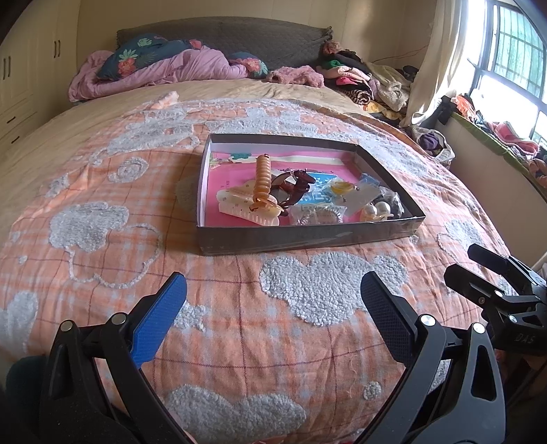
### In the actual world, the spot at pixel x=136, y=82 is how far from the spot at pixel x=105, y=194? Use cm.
129.5

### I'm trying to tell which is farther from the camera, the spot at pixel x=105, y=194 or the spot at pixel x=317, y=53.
spot at pixel x=317, y=53

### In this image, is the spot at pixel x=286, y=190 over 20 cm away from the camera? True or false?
True.

